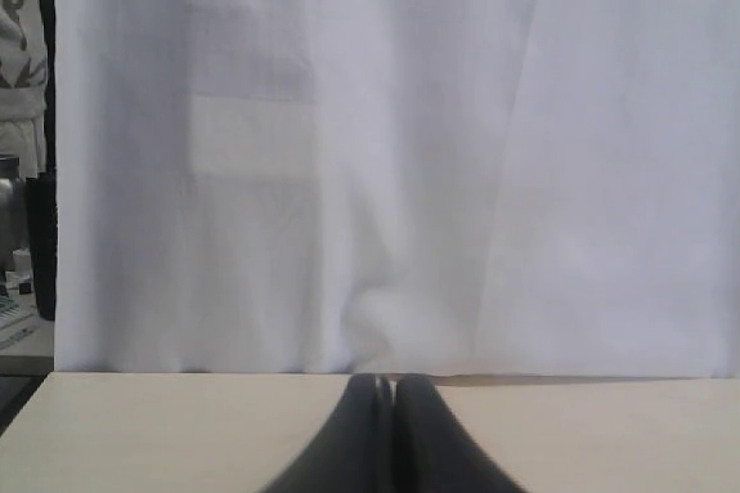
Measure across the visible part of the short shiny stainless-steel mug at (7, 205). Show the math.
Real size ≈ 14.1 cm
Edge pixels: (7, 155), (7, 263)
Size in pixels = 263 - 155 = 108 px
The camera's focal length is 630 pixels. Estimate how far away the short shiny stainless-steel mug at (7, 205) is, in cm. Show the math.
Distance from the camera = focal length * real size / size in pixels = 630 * 14.1 / 108 = 82.2 cm
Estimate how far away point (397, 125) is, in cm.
59.7
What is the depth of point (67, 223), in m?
0.585
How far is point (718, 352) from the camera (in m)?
0.722
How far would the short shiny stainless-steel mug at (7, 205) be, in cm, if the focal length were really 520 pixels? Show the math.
Distance from the camera = focal length * real size / size in pixels = 520 * 14.1 / 108 = 67.9 cm
